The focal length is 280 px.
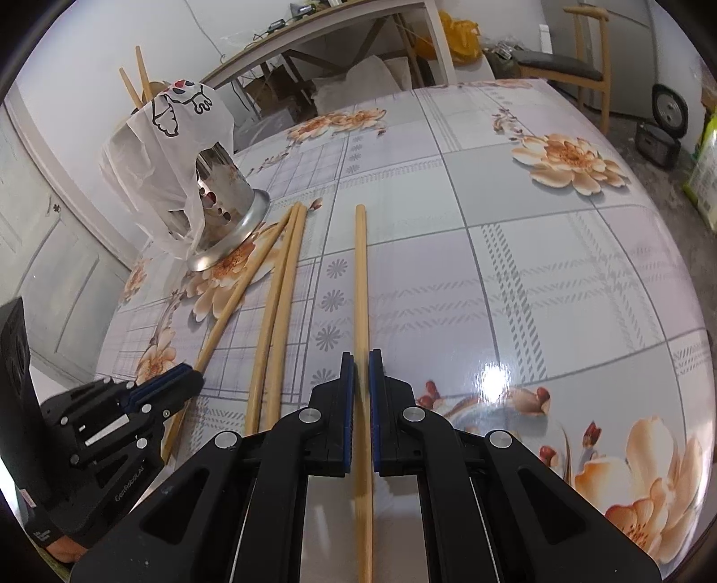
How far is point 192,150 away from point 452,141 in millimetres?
226

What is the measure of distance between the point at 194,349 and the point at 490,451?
207 mm

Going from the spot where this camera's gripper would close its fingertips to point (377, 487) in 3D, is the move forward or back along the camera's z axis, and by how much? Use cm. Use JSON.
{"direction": "back", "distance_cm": 3.4}

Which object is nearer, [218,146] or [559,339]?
[559,339]

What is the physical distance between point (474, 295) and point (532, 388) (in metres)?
0.055

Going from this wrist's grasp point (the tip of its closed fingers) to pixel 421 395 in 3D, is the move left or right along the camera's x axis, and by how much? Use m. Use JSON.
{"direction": "right", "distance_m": 0.023}

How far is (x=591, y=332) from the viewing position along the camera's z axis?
3.83 inches

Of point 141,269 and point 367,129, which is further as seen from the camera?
point 141,269

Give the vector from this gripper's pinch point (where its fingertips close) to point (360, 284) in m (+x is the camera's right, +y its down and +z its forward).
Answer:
(-0.004, -0.042, 0.028)

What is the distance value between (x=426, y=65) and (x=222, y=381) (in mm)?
1796

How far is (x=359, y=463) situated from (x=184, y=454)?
0.125 meters

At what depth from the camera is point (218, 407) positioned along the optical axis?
0.145 meters

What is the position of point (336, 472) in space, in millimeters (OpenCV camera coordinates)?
(-8, 49, 65)

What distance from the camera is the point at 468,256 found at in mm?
147

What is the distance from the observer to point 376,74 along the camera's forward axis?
1047mm

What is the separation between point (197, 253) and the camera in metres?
0.236

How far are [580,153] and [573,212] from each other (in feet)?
0.295

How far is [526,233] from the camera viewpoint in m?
0.141

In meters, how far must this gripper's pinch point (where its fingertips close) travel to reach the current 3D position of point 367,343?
0.014

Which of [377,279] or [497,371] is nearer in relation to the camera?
[497,371]

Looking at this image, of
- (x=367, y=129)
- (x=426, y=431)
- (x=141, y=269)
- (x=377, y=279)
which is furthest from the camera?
(x=141, y=269)

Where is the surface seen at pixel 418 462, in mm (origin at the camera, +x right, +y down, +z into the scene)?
(14, 47, 66)

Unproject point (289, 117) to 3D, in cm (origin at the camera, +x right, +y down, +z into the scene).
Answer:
(-33.7, -77.3, 99.0)

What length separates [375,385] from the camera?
0.314 ft

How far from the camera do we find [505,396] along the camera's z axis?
100 mm

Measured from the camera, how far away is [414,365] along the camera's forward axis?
0.404ft

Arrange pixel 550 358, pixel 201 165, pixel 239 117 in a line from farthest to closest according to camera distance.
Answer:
pixel 239 117, pixel 201 165, pixel 550 358
